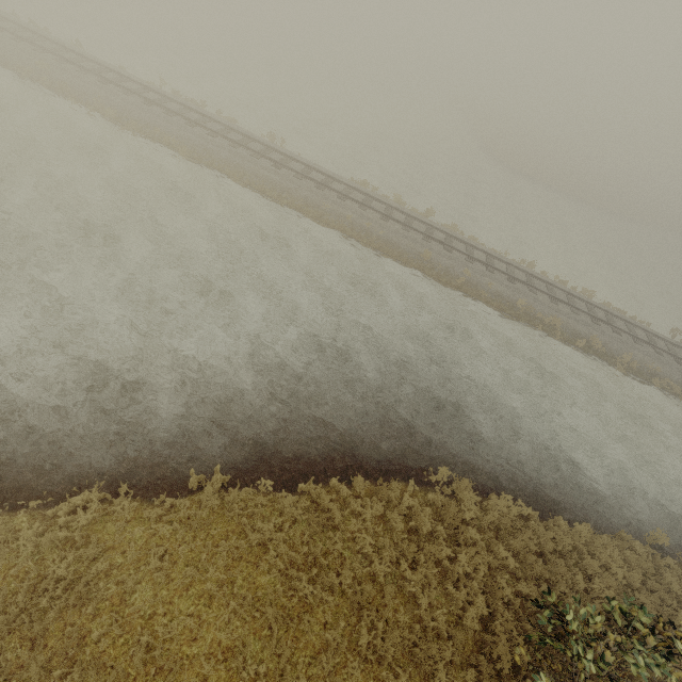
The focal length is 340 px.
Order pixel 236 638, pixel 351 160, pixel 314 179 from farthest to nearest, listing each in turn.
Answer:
pixel 351 160
pixel 314 179
pixel 236 638

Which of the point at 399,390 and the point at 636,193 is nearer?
the point at 399,390

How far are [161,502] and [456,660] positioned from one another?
782 cm

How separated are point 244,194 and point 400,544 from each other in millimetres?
18157

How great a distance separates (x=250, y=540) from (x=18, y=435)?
614 cm

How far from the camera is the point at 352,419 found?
11469 millimetres

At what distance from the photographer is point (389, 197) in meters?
23.7

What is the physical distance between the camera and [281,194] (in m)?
19.3

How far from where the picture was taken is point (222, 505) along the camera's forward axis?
8477mm

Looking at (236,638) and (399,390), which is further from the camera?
(399,390)

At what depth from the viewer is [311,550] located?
8359 millimetres

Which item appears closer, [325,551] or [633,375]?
[325,551]

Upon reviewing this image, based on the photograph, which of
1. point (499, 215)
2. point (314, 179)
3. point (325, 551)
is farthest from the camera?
point (499, 215)

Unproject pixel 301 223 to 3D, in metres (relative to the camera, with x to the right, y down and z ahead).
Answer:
(-2.21, -6.50, 18.83)

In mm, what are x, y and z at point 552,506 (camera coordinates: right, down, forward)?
(7274, 5698, 11727)

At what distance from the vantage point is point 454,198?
29.4 m

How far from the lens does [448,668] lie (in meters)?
7.82

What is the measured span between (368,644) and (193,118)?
2623 centimetres
